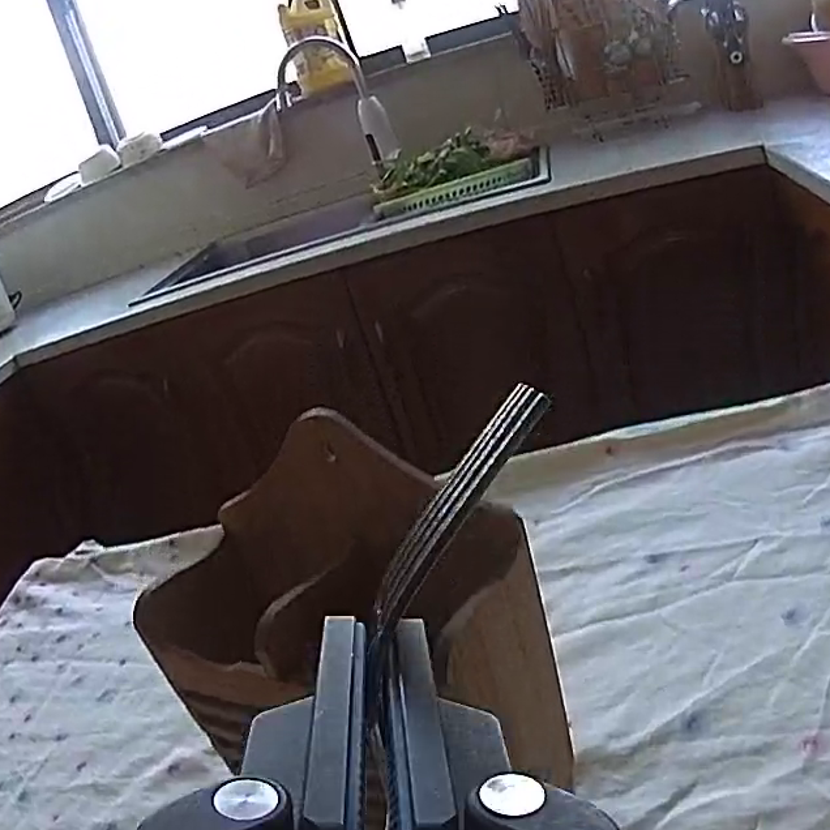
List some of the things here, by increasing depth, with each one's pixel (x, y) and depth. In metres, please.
1. wooden utensil holder: [236, 632], 0.336 m
2. green leafy vegetable: [466, 153], 1.354 m

